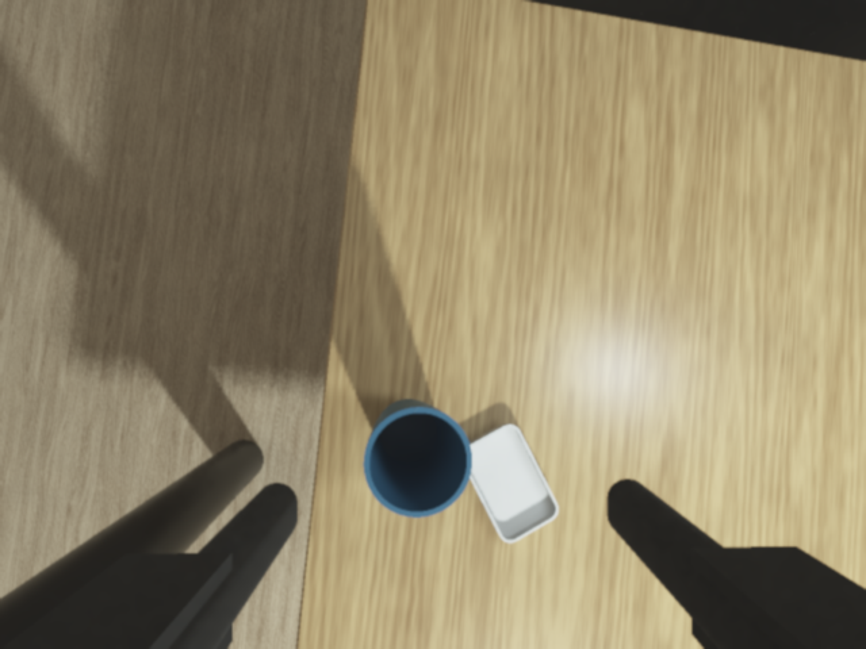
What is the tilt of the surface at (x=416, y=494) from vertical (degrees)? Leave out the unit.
3

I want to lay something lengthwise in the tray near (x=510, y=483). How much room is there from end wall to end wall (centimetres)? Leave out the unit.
8.1

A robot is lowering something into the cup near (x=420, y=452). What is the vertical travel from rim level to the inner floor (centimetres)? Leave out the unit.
9.9

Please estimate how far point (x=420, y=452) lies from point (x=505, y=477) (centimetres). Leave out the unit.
7.3

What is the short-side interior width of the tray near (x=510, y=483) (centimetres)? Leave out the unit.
4.9

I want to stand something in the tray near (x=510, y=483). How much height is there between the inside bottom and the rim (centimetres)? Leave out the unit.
0.8

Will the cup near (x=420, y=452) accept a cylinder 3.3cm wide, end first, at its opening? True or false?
True.

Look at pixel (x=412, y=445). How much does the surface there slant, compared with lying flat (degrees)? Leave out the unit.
0

